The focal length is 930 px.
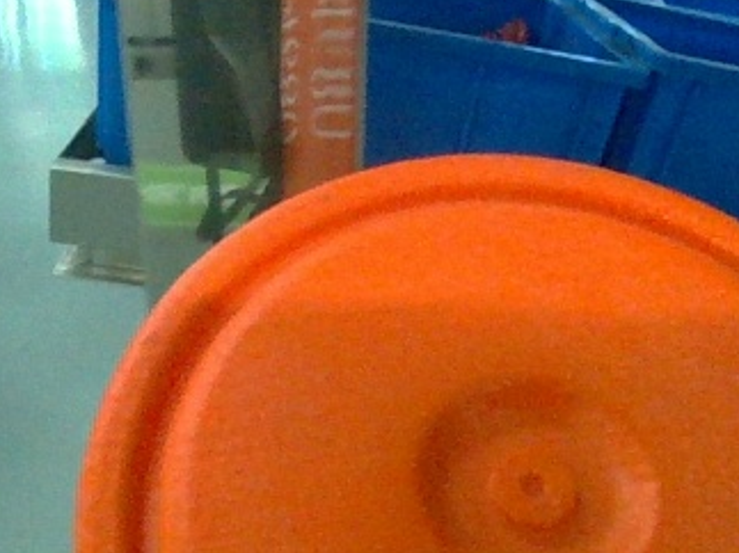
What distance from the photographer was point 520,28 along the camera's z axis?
3.580ft

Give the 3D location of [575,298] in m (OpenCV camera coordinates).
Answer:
(0.015, 0.002, 0.067)

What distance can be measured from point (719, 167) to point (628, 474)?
87.3 centimetres

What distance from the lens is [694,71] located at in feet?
2.716

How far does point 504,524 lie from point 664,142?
84.4 centimetres

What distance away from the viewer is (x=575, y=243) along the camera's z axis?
0.067 m

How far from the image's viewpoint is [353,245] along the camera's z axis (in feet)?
0.218

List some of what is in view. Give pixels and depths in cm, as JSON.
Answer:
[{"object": "orange round lid", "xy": [543, 531], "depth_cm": 6.8}]

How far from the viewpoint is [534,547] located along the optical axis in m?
0.068

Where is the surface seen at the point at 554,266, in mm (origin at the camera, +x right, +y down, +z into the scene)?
(13, -1, 67)

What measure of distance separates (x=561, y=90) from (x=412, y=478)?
2.595ft

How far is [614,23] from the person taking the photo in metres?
0.921

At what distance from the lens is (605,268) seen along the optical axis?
0.067 metres

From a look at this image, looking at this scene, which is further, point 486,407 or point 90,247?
point 90,247

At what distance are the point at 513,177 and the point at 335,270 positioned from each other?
0.048 feet

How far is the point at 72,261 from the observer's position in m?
0.848

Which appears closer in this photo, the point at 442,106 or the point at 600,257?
the point at 600,257
